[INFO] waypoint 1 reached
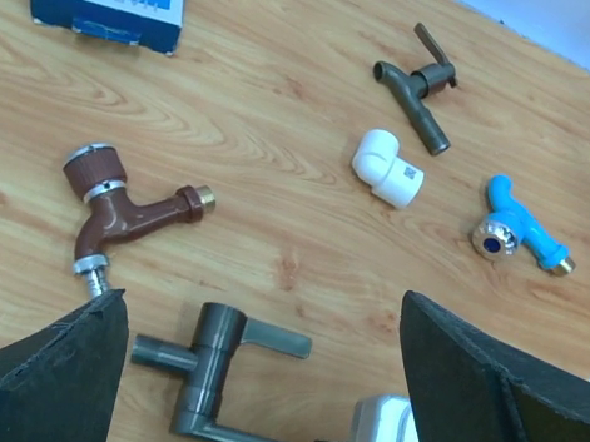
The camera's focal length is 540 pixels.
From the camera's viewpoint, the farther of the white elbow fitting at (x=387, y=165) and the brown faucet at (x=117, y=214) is the white elbow fitting.
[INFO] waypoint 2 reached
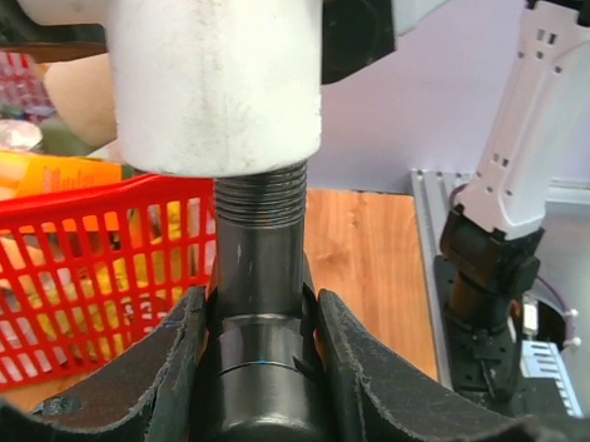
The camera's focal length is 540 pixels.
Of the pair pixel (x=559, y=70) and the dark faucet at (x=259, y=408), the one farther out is pixel (x=559, y=70).
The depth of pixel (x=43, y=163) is 453 millimetres.
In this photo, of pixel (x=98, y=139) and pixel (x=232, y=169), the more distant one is pixel (x=98, y=139).
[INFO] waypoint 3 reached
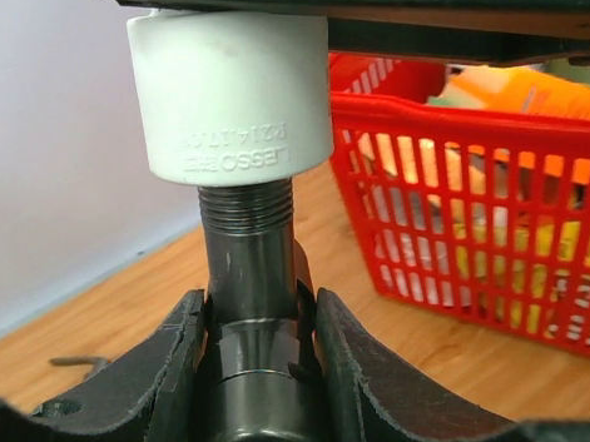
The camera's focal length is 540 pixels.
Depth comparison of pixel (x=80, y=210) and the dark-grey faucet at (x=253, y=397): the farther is pixel (x=80, y=210).
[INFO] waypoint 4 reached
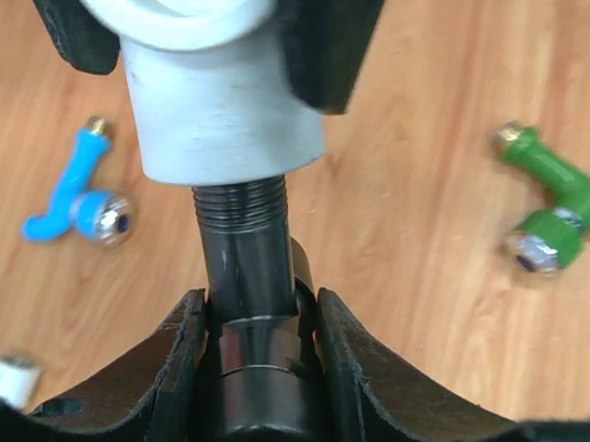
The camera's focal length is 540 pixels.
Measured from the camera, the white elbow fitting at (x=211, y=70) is 90 millimetres away.
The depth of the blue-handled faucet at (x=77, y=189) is 410 millimetres.
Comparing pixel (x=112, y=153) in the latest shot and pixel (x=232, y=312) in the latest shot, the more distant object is pixel (x=112, y=153) in the latest shot.
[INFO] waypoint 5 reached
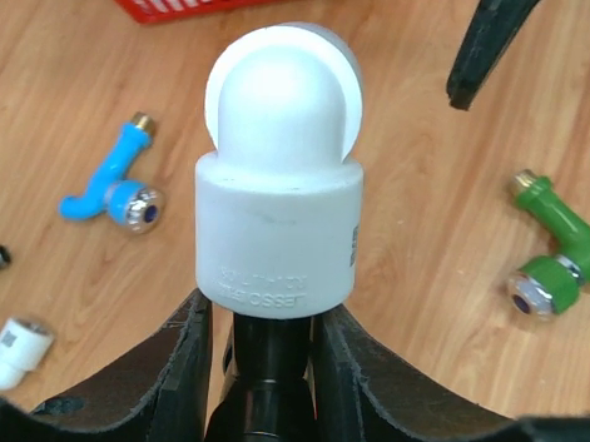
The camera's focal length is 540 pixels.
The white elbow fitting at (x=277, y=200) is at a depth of 103 millimetres.
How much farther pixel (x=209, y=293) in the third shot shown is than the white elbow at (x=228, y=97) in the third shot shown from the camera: 41 millimetres.
